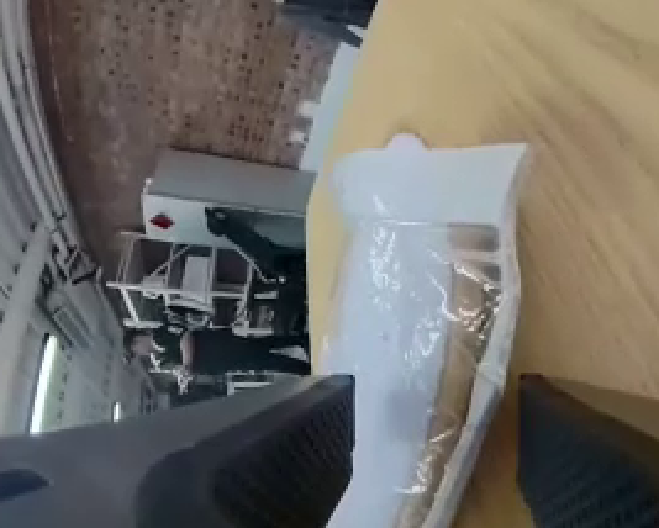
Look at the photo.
When pixel (215,312) and pixel (529,72) are compared by camera distance, the farther is pixel (215,312).
Measured from the camera, pixel (248,173) is 3.12 meters away.
The distance between the lens and pixel (302,206) is 3.08 meters.
The real-world distance between pixel (112,97) and pixel (302,206) is approximately 1.71 meters.
Seen from the camera, pixel (415,72) lies at a depth of 0.21 meters.
